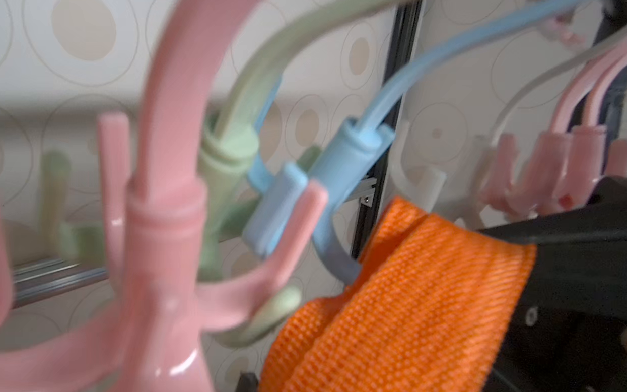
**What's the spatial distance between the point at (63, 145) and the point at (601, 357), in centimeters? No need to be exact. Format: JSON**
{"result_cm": 41}

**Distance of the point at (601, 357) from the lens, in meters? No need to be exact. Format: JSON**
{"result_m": 0.10}

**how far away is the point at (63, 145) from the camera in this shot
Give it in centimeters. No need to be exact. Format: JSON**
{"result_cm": 32}

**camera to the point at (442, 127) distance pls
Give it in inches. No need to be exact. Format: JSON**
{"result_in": 27}

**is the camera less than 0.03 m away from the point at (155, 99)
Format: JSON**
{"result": false}

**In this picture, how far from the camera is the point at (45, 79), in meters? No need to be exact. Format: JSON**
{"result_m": 0.29}

